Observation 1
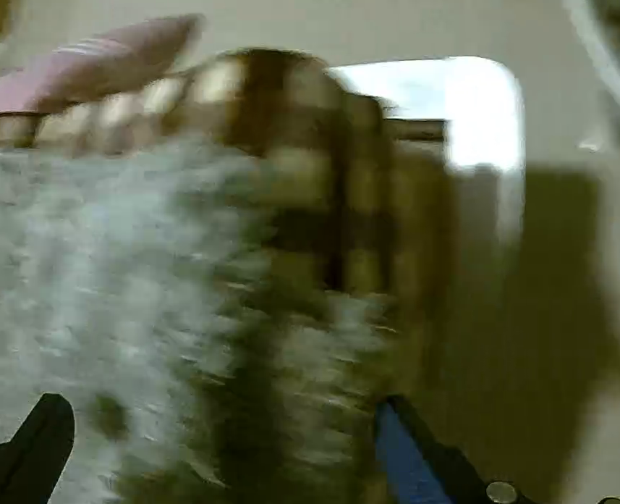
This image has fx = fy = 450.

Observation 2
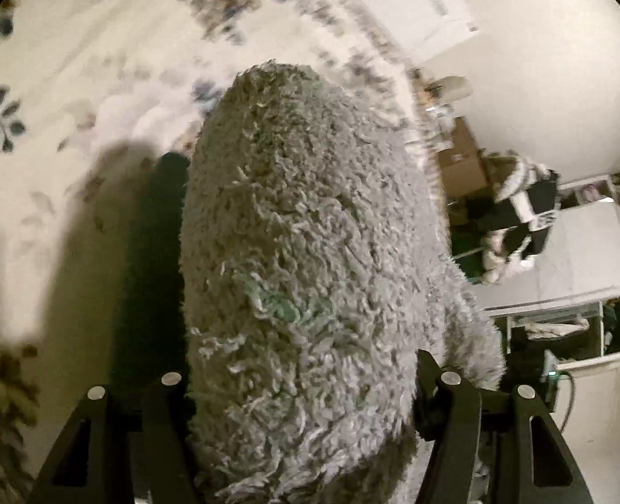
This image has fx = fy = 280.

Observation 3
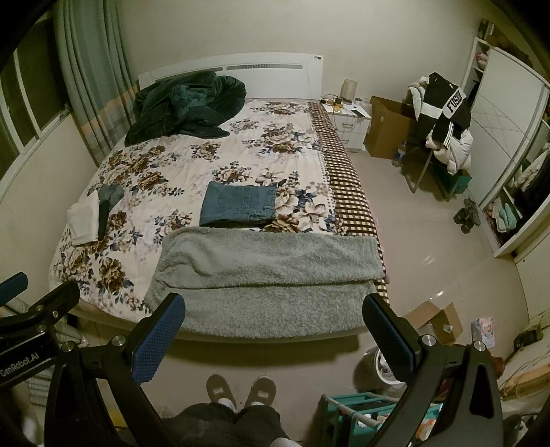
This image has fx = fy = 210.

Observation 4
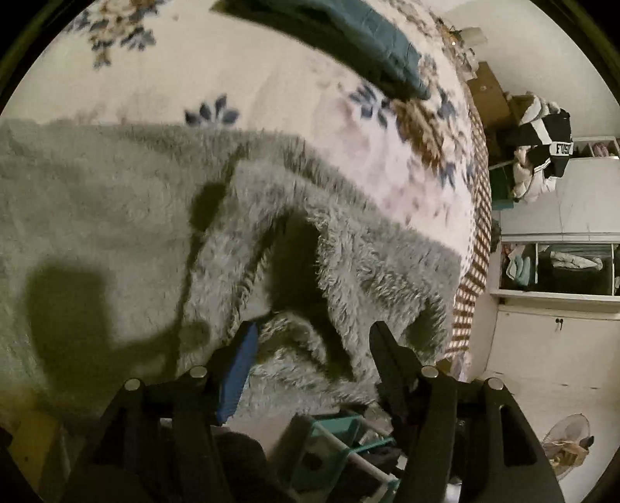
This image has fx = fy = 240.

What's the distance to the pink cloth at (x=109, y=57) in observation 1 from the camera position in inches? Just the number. 9.7
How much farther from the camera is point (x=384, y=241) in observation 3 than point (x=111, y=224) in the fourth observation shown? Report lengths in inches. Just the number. 53.8
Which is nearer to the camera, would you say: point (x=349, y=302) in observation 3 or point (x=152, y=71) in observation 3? point (x=349, y=302) in observation 3
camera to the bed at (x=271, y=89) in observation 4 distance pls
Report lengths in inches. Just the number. 7.1
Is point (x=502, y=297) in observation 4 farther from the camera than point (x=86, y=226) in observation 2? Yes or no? Yes
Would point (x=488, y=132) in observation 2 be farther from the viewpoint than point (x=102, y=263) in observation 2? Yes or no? Yes
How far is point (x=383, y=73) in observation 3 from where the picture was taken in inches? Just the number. 61.2
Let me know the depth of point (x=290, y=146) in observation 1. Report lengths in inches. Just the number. 4.9
